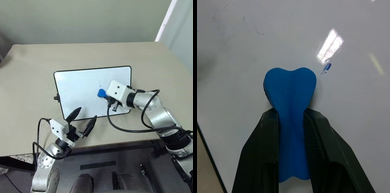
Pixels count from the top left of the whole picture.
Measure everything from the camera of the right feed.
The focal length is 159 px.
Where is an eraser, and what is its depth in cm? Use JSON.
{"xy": [289, 91], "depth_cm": 9.6}
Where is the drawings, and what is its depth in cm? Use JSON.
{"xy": [326, 68], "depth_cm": 11.3}
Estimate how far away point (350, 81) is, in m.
0.105
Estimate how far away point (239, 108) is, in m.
0.140
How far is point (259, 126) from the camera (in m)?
0.075
